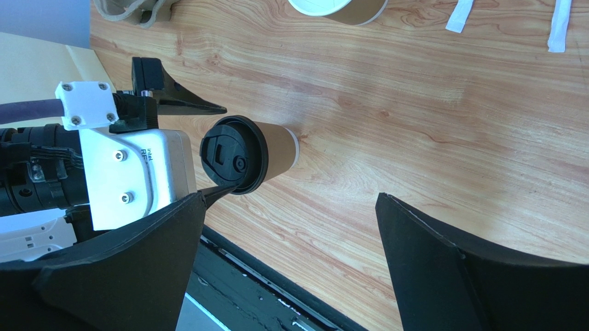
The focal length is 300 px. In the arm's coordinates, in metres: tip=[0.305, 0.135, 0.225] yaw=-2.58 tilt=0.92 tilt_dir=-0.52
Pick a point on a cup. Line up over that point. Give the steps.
Cup: at (342, 14)
Going straight down, the gripper lands at: (394, 162)
Offset right in the image ≈ -0.030 m
Offset up in the image ≈ 0.140 m
Image right, in the arm's axes = (cos(yaw), sin(yaw)) = (cos(-2.58), sin(-2.58)) = (-0.846, -0.533)
Image up, in the arm's axes = (-sin(yaw), cos(yaw)) = (0.533, -0.846)
Move = offset right × image right + offset up × image up = -0.030 × (-0.846, -0.533) + 0.140 × (0.533, -0.846) = (0.100, -0.102) m
New position = tip + move = (0.305, 0.135) + (0.100, -0.102) = (0.405, 0.033) m
Distance to move = √(0.100² + (-0.102)²) = 0.143 m
Lined up before the move (within 0.02 m)? 0.143 ≥ 0.02, so no
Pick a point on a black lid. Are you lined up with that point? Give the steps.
Black lid: at (233, 147)
Going straight down, the gripper lands at: (394, 162)
Offset right in the image ≈ -0.141 m
Offset up in the image ≈ 0.019 m
Image right, in the arm's axes = (cos(yaw), sin(yaw)) = (cos(-2.58), sin(-2.58)) = (-0.846, -0.533)
Image up, in the arm's axes = (-sin(yaw), cos(yaw)) = (0.533, -0.846)
Move = offset right × image right + offset up × image up = -0.141 × (-0.846, -0.533) + 0.019 × (0.533, -0.846) = (0.129, 0.059) m
New position = tip + move = (0.305, 0.135) + (0.129, 0.059) = (0.434, 0.194) m
Distance to move = √(0.129² + 0.059²) = 0.142 m
Lined up (within 0.02 m)? 0.142 ≥ 0.02, so no
